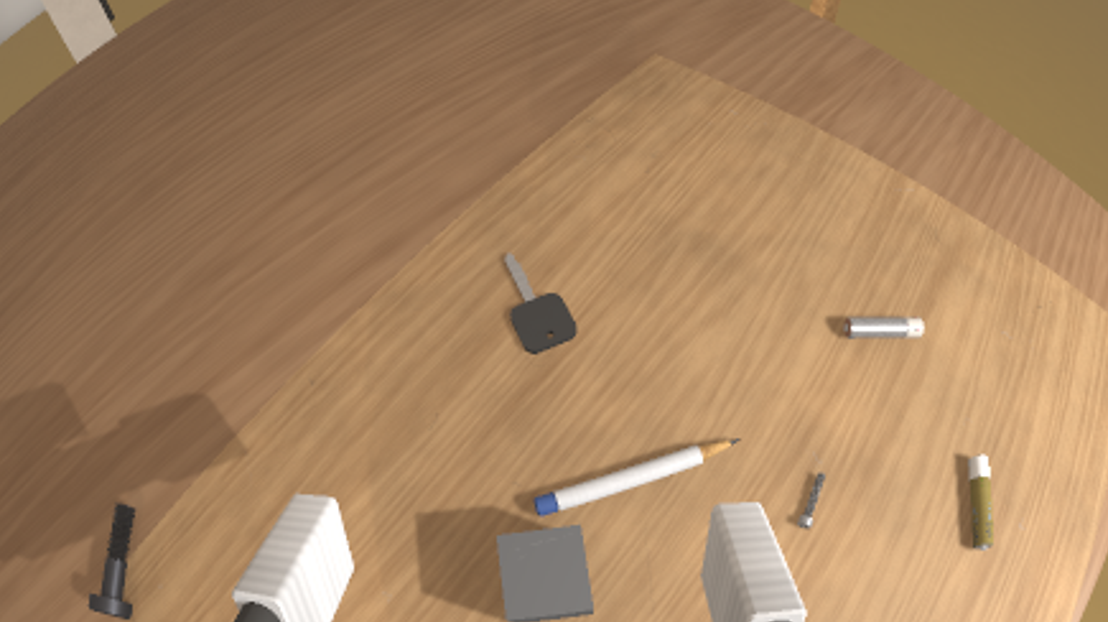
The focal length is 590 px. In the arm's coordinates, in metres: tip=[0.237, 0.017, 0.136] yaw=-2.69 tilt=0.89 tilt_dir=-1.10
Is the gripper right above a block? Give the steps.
Block: pixel (543, 574)
Where the gripper would land if lowered straight down: (551, 592)
Error right in the picture ≈ -0.004 m
Error up in the picture ≈ 0.006 m
Picture right, in the arm's axes = (cos(yaw), sin(yaw)) = (cos(-2.69), sin(-2.69)) = (-0.900, -0.436)
Picture up, in the arm's axes = (-sin(yaw), cos(yaw)) = (0.436, -0.900)
Move = error right * picture right + error up * picture up = -0.004 * (-0.900, -0.436) + 0.006 * (0.436, -0.900) = (0.006, -0.004) m
Goal = tip + move = (0.237, 0.017) + (0.006, -0.004) = (0.243, 0.013) m
Distance to move = sqrt(0.006^2 + (-0.004)^2) = 0.007 m
Lined up (within 0.02 m)? 0.007 < 0.02, so yes
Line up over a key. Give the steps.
Key: pixel (538, 314)
Where the gripper would land if lowered straight down: (551, 592)
Error right in the picture ≈ -0.011 m
Error up in the picture ≈ 0.132 m
Picture right, in the arm's axes = (cos(yaw), sin(yaw)) = (cos(-2.69), sin(-2.69)) = (-0.900, -0.436)
Picture up, in the arm's axes = (-sin(yaw), cos(yaw)) = (0.436, -0.900)
Move = error right * picture right + error up * picture up = -0.011 * (-0.900, -0.436) + 0.132 * (0.436, -0.900) = (0.067, -0.114) m
Goal = tip + move = (0.237, 0.017) + (0.067, -0.114) = (0.304, -0.097) m
Distance to move = sqrt(0.067^2 + (-0.114)^2) = 0.132 m
Lined up to begin with (within 0.02 m)? 0.132 >= 0.02, so no
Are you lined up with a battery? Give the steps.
Battery: pixel (981, 503)
Where the gripper would land if lowered straight down: (551, 592)
Error right in the picture ≈ 0.196 m
Error up in the picture ≈ 0.025 m
Picture right, in the arm's axes = (cos(yaw), sin(yaw)) = (cos(-2.69), sin(-2.69)) = (-0.900, -0.436)
Picture up, in the arm's axes = (-sin(yaw), cos(yaw)) = (0.436, -0.900)
Move = error right * picture right + error up * picture up = 0.196 * (-0.900, -0.436) + 0.025 * (0.436, -0.900) = (-0.166, -0.108) m
Goal = tip + move = (0.237, 0.017) + (-0.166, -0.108) = (0.071, -0.091) m
Distance to move = sqrt((-0.166)^2 + (-0.108)^2) = 0.198 m
Lined up (within 0.02 m)? 0.198 >= 0.02, so no
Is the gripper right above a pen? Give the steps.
Pen: pixel (627, 477)
Where the gripper would land if lowered straight down: (551, 592)
Error right in the picture ≈ 0.029 m
Error up in the picture ≈ 0.049 m
Picture right, in the arm's axes = (cos(yaw), sin(yaw)) = (cos(-2.69), sin(-2.69)) = (-0.900, -0.436)
Picture up, in the arm's axes = (-sin(yaw), cos(yaw)) = (0.436, -0.900)
Move = error right * picture right + error up * picture up = 0.029 * (-0.900, -0.436) + 0.049 * (0.436, -0.900) = (-0.005, -0.057) m
Goal = tip + move = (0.237, 0.017) + (-0.005, -0.057) = (0.232, -0.040) m
Distance to move = sqrt((-0.005)^2 + (-0.057)^2) = 0.057 m
Lined up (within 0.02 m)? 0.057 >= 0.02, so no
